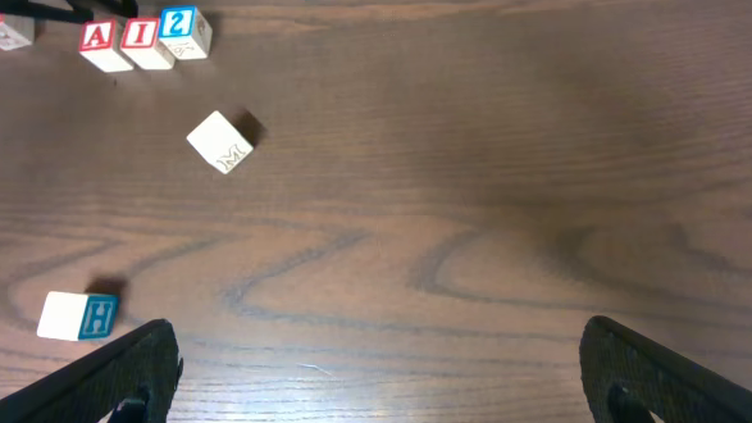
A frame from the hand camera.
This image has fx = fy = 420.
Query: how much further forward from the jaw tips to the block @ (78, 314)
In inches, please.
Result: approx. 5.9 inches
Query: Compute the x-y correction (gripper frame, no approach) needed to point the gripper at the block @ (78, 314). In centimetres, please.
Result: left by 20.2 centimetres / down by 11.8 centimetres
